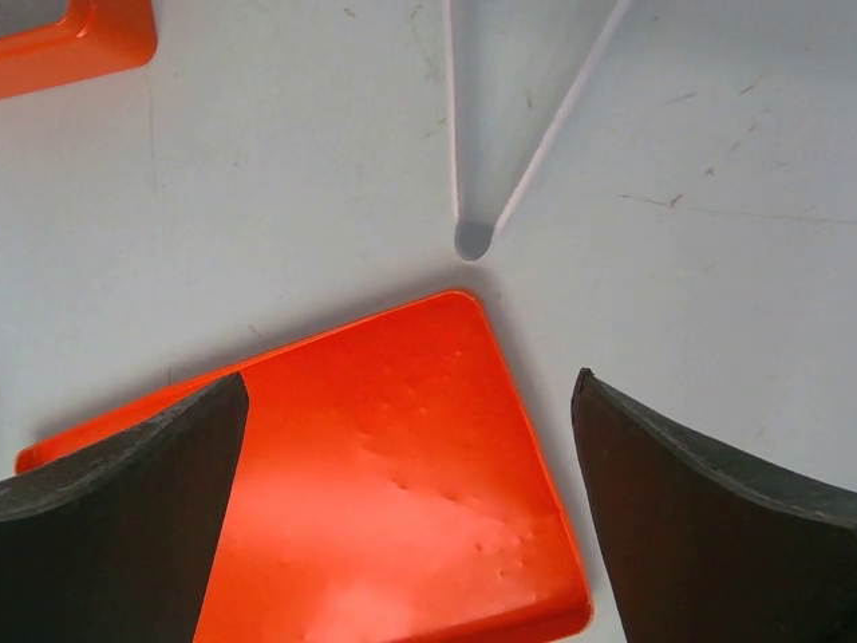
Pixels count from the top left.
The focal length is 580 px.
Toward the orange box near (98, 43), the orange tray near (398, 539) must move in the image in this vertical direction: up.
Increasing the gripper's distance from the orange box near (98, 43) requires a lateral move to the right.
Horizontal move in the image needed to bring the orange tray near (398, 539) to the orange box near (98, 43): left.
